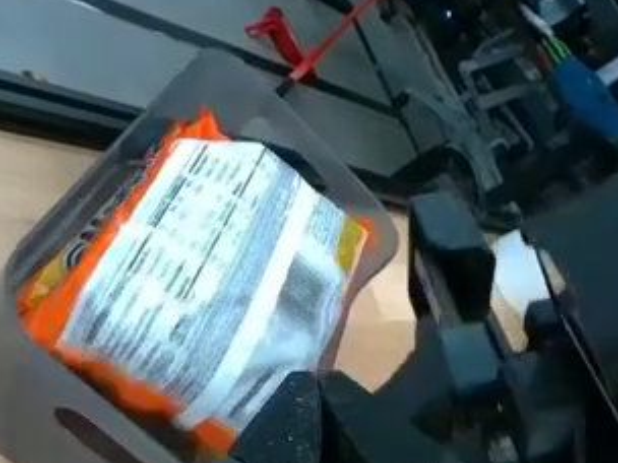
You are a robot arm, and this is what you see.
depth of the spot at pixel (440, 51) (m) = 3.77
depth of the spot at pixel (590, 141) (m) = 2.04
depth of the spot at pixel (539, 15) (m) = 2.19
